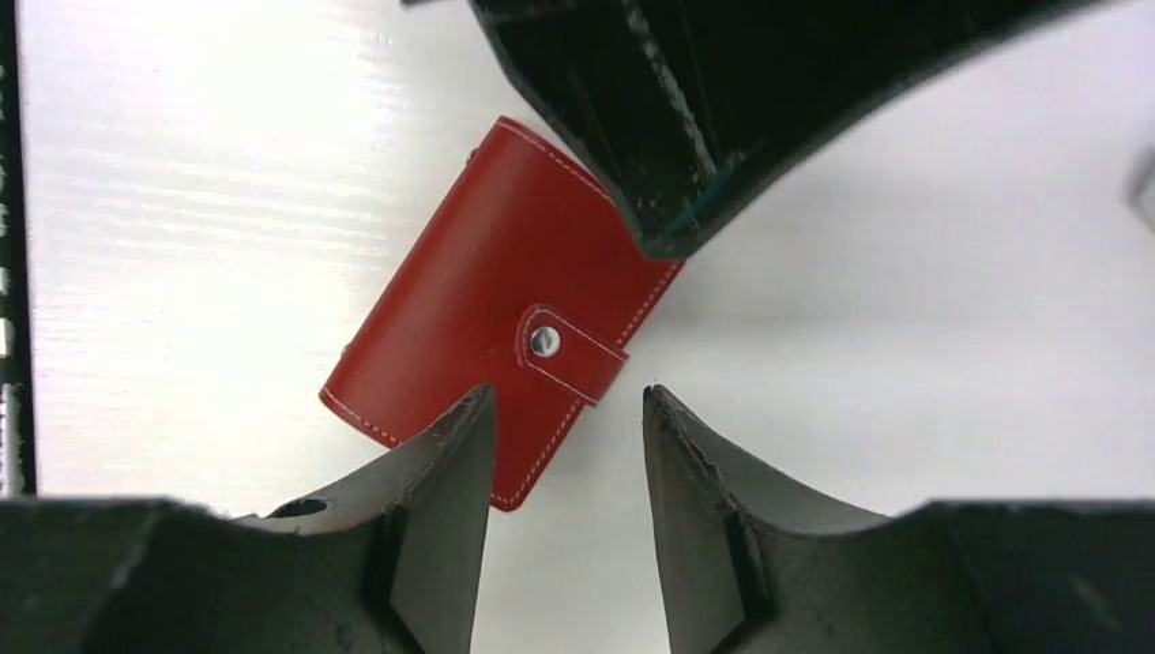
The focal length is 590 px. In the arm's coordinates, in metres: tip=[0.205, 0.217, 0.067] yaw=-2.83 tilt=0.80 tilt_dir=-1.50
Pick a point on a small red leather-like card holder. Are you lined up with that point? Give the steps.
Small red leather-like card holder: at (523, 292)
Going straight down, the gripper lands at: (543, 371)
Gap right in the picture: about -0.006 m
Gap up in the picture: about 0.025 m
Picture right, in the arm's axes = (cos(yaw), sin(yaw)) = (cos(-2.83), sin(-2.83)) = (-0.952, -0.307)
Picture up, in the arm's axes = (-sin(yaw), cos(yaw)) = (0.307, -0.952)
Move = gap right * picture right + gap up * picture up = -0.006 * (-0.952, -0.307) + 0.025 * (0.307, -0.952) = (0.013, -0.022) m
New position = tip + move = (0.205, 0.217) + (0.013, -0.022) = (0.218, 0.195) m
Length of the move = sqrt(0.013^2 + (-0.022)^2) = 0.026 m
Lined up (within 0.02 m)? 0.026 >= 0.02, so no
